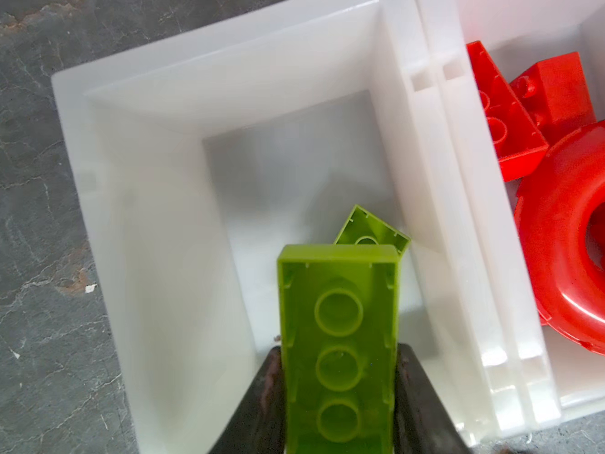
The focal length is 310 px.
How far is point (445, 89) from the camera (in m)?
0.093
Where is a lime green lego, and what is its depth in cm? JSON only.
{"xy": [338, 303], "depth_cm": 8.1}
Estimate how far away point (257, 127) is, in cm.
17.2
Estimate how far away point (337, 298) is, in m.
0.080
